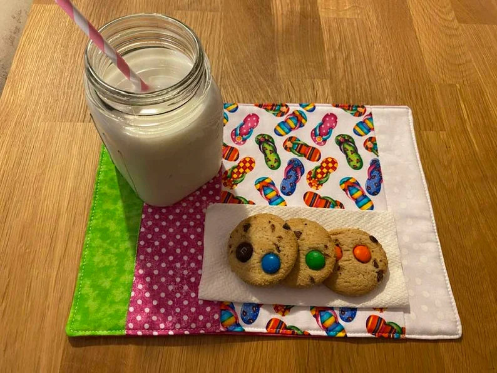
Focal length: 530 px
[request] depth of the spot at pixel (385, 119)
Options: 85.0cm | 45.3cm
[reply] 45.3cm
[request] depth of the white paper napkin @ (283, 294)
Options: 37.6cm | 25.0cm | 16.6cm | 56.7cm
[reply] 37.6cm
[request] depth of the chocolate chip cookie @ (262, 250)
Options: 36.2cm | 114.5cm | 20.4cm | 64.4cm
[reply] 36.2cm
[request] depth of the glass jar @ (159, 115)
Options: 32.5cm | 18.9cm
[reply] 32.5cm
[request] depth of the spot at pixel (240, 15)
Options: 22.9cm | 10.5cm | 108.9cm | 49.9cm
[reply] 49.9cm
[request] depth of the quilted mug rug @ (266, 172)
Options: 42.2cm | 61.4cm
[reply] 42.2cm
